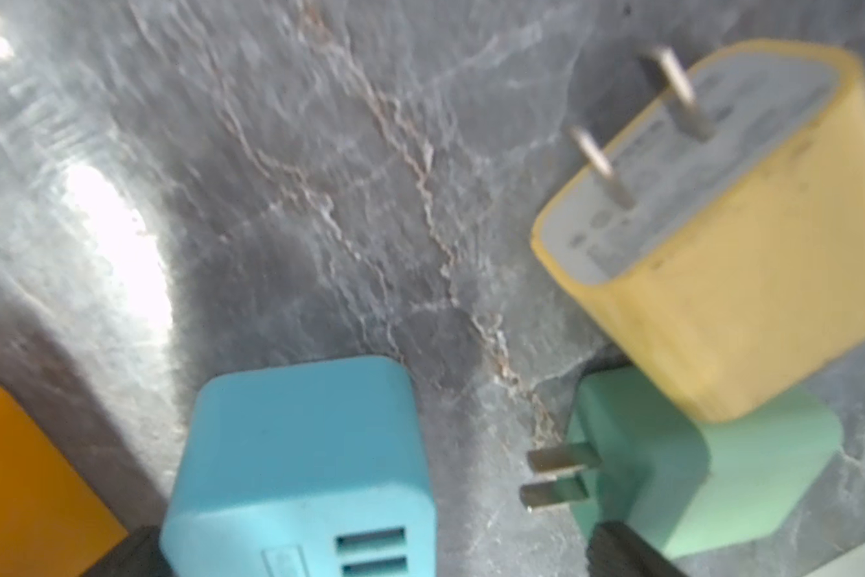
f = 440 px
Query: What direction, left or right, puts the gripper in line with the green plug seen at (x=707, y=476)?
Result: right
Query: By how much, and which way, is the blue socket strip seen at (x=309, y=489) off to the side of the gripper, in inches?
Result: left 0.4 inches
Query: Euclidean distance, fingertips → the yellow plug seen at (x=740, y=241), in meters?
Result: 0.085 meters
